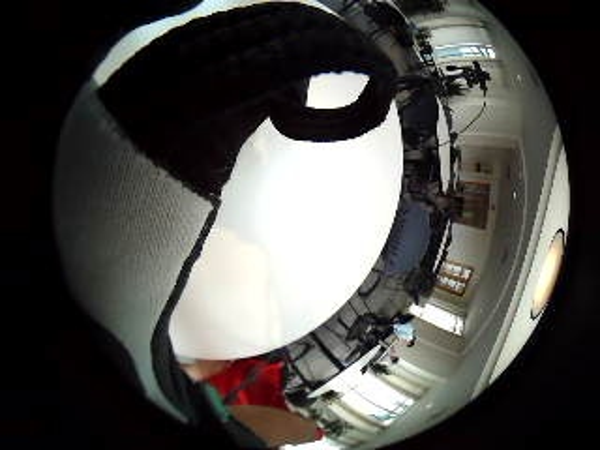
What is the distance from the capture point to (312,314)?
0.335m

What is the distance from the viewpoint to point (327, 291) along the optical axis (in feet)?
1.141

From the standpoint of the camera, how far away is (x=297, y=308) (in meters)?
0.307
